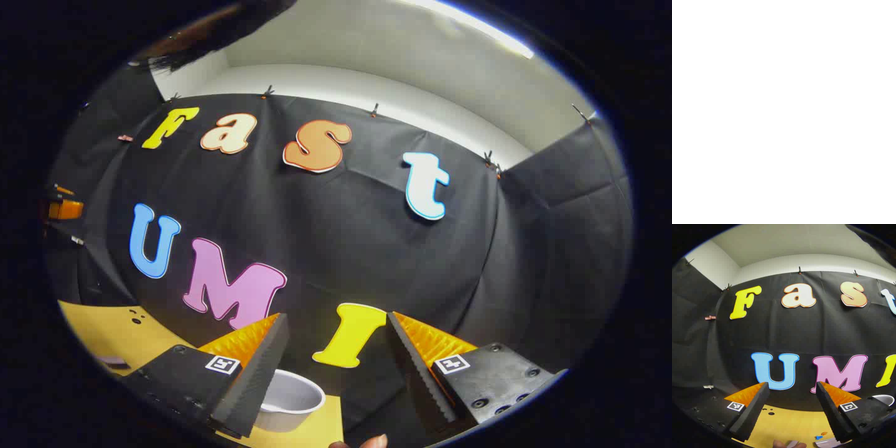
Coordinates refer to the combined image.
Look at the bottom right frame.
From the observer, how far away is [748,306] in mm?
638

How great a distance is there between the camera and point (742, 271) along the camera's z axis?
0.75 metres

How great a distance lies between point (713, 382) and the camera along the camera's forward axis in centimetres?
60.1

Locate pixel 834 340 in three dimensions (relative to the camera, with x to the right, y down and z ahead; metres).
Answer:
(0.274, 0.027, 0.492)

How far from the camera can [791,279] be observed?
622 mm

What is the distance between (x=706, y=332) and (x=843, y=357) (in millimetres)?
1016

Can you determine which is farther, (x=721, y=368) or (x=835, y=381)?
(x=721, y=368)

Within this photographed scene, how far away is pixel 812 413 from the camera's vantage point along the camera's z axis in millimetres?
536

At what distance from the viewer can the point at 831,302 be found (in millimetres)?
518

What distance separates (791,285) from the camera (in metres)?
0.61

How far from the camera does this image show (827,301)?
52.6cm

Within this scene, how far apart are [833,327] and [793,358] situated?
0.30 meters

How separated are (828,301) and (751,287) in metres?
0.57

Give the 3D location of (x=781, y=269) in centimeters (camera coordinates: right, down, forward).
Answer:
(-3.9, -64.2, 66.6)

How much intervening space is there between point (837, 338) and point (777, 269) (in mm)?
765

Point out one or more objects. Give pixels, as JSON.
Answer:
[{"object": "white round bin", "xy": [884, 399]}, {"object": "yellow desktop", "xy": [791, 422]}]
